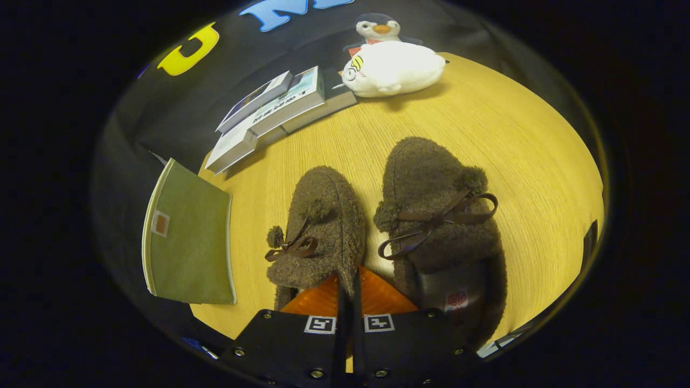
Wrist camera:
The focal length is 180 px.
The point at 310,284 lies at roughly 10.6 centimetres from the camera.
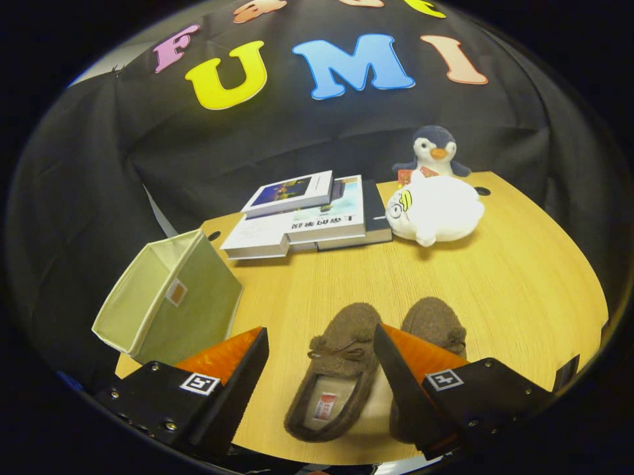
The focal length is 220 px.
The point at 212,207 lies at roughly 86.9 centimetres from the camera.
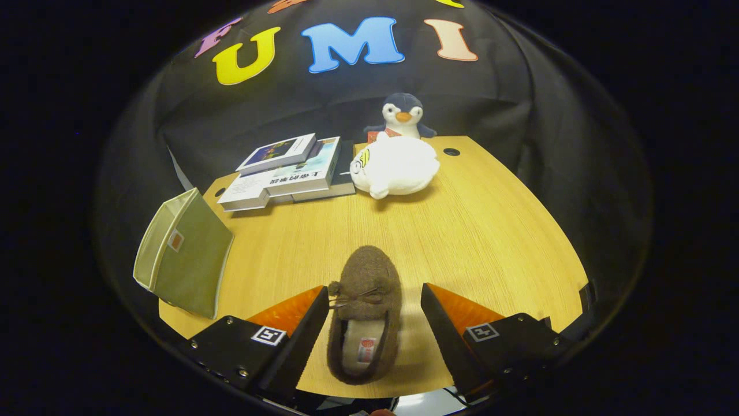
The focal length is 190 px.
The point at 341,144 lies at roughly 56.6 centimetres from the camera.
